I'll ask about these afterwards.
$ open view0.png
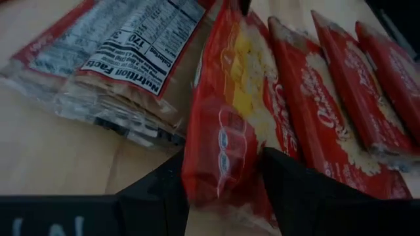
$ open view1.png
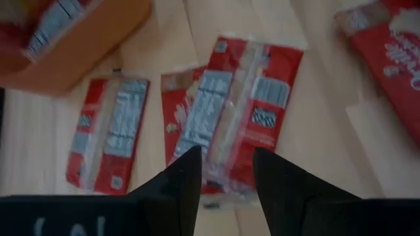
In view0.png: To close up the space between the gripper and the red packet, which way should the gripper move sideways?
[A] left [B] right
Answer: B
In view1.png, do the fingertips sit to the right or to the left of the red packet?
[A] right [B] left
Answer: B
